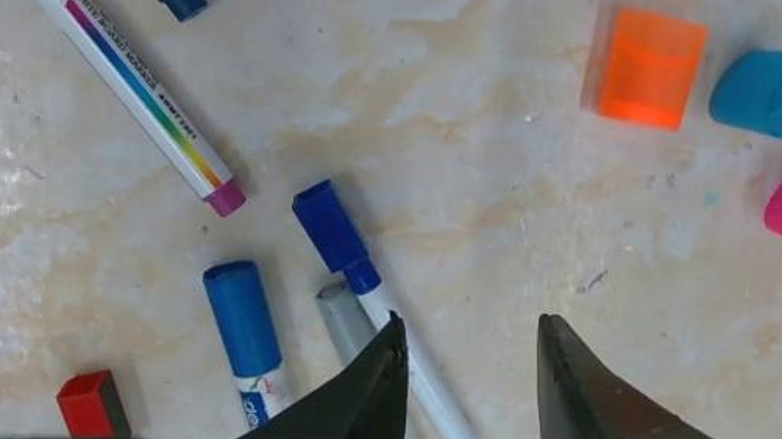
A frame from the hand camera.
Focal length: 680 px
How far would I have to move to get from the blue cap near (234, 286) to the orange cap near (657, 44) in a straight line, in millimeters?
135 millimeters.
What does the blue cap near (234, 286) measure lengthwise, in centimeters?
3.3 centimeters.
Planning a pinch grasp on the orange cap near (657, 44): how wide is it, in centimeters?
2.6 centimeters.
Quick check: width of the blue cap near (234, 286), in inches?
0.5 inches.
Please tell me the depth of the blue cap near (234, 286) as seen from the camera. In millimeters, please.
185 millimeters.
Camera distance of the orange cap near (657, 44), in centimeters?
18.7 centimeters.
